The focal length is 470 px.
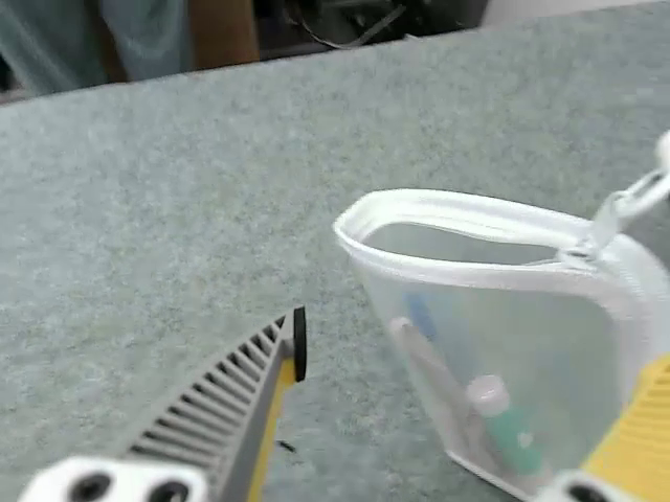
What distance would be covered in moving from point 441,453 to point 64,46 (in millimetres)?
912

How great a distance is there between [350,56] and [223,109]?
15.2cm

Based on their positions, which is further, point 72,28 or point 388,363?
point 72,28

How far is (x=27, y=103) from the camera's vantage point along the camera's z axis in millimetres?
487

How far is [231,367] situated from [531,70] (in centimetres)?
51.9

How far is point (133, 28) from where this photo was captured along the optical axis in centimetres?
88.2

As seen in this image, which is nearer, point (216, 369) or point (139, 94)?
point (216, 369)

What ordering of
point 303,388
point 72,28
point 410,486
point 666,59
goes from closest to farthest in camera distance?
1. point 410,486
2. point 303,388
3. point 666,59
4. point 72,28

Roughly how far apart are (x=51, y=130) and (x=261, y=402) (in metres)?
0.471

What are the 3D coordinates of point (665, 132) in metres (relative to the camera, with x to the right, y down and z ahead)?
(0.339, -0.113, 0.473)

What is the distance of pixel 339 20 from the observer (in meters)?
1.488

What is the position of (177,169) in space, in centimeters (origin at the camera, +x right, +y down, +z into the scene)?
(-13.7, -7.1, 44.7)

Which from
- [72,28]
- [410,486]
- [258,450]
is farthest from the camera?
[72,28]

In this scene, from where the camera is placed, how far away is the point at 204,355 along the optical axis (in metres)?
0.361

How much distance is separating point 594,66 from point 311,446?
1.594 feet

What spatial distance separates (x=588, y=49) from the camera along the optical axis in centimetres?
52.9

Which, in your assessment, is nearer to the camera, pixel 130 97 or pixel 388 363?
pixel 388 363

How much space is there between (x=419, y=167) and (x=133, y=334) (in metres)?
0.288

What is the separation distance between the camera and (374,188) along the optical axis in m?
0.437

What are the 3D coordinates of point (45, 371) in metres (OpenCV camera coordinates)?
(-0.206, 0.093, 0.355)

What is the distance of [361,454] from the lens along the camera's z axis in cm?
32.9

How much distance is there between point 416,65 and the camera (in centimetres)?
51.7

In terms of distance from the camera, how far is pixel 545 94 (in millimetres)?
496
